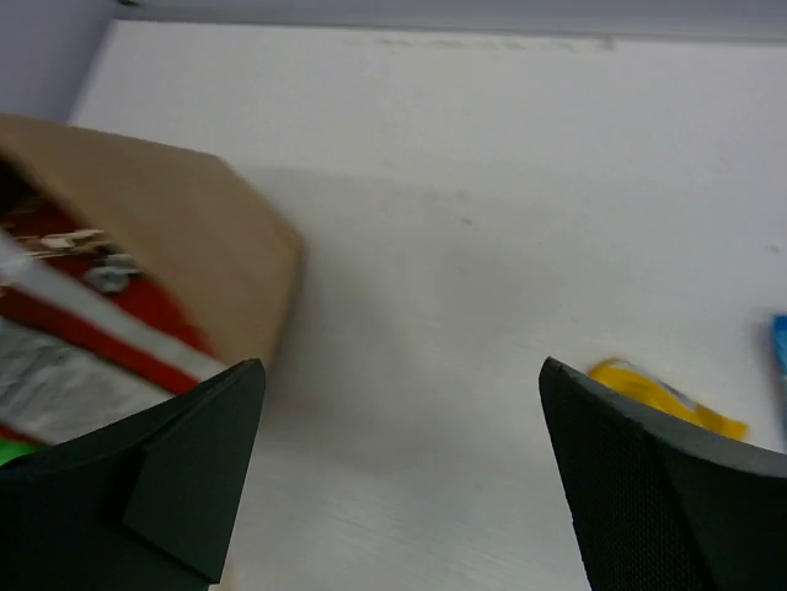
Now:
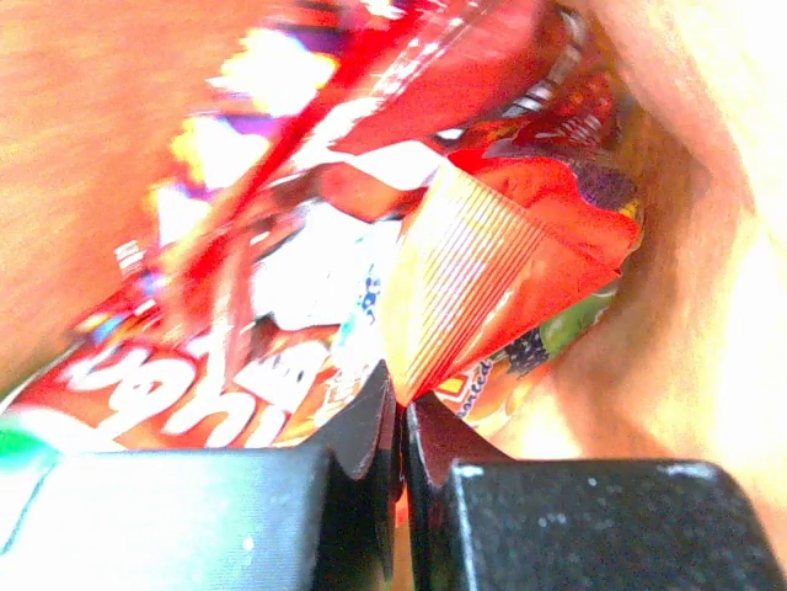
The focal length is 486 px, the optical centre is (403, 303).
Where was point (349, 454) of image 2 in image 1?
on the gripper
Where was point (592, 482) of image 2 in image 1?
on the gripper
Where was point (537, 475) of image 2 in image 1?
on the gripper
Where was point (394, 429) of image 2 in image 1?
on the gripper
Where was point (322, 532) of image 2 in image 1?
on the gripper
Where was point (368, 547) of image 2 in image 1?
on the gripper
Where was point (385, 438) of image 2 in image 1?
on the gripper
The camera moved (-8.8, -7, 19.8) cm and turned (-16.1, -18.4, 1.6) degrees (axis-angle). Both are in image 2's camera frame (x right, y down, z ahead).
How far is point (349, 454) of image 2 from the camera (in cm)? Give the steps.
Match in image 1: it moves with the camera, so can't triangulate
Estimated depth ~ 7.8 cm
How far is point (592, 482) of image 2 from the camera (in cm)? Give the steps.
Match in image 1: it moves with the camera, so can't triangulate
Estimated depth ~ 3.3 cm
